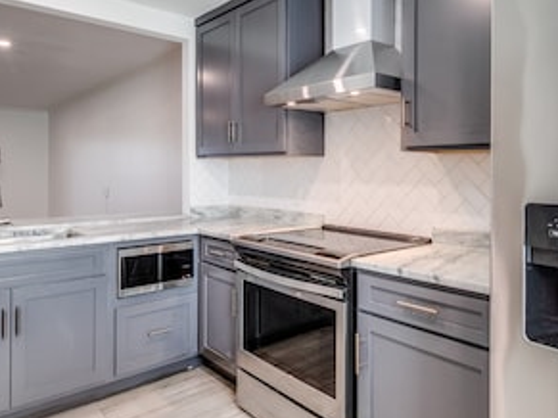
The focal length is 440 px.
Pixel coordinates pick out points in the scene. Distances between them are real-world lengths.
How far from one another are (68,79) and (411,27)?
520 cm

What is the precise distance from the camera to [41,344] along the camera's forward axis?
2.40 meters

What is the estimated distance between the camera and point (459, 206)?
7.13ft

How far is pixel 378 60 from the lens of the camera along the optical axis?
2.11 meters

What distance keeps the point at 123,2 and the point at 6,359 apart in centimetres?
235

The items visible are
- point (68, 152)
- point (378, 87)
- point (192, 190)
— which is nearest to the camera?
point (378, 87)

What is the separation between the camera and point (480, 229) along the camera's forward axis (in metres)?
2.09

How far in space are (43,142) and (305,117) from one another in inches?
279

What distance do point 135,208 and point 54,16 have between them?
284 cm

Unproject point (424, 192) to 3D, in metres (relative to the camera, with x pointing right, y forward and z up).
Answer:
(0.78, 2.33, 0.10)

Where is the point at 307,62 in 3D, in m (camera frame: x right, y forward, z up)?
(0.19, 2.73, 0.94)

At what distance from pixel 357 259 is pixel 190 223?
1.69m

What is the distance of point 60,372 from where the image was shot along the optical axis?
8.11ft

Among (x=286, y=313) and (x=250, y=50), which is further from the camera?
(x=250, y=50)

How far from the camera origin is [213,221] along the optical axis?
3436mm

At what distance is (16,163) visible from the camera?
7.94 metres

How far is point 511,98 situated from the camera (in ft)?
3.75

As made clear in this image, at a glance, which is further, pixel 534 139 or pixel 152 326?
pixel 152 326

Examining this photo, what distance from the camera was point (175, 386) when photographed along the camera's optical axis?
111 inches

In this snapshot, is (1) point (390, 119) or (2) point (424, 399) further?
(1) point (390, 119)

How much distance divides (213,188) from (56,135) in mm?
5613

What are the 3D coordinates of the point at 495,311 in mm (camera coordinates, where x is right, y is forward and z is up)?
(598, 1233, -274)

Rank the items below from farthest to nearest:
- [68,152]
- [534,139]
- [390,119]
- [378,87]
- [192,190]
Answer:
[68,152] > [192,190] > [390,119] > [378,87] > [534,139]
